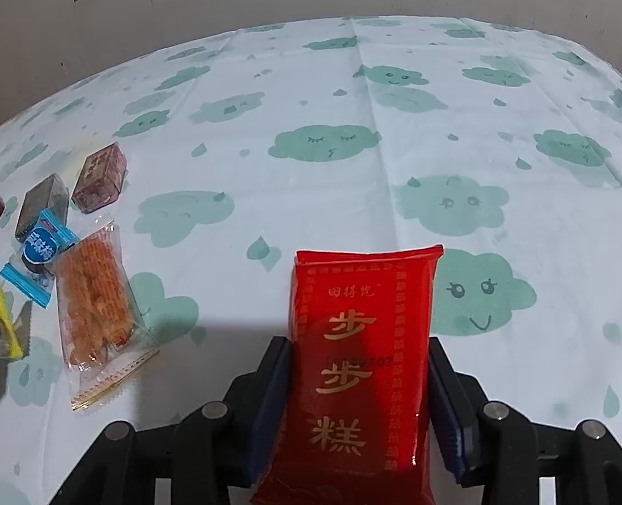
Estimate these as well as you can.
Estimate how far the spot at pixel column 315, row 489 lies from the spot at pixel column 362, row 217 in the physical scene.
=> 12.5 cm
Estimate how far the spot at pixel column 508, row 134 lies from the spot at pixel column 238, row 246 in the physical scene.
=> 19.4 cm
Estimate how far the spot at pixel column 549, row 497 lies from the spot at pixel column 209, row 139 in the physical scene.
=> 28.5 cm
Depth check: which is nearer the camera, the spot at pixel column 362, row 217 or the spot at pixel column 209, row 139?
=> The spot at pixel column 362, row 217
Say which is more distant from the camera: the spot at pixel column 238, row 246 or the spot at pixel column 315, row 489.
=> The spot at pixel column 238, row 246
Give the depth of the spot at pixel column 205, row 64 relative to the camera.
=> 35.6 cm
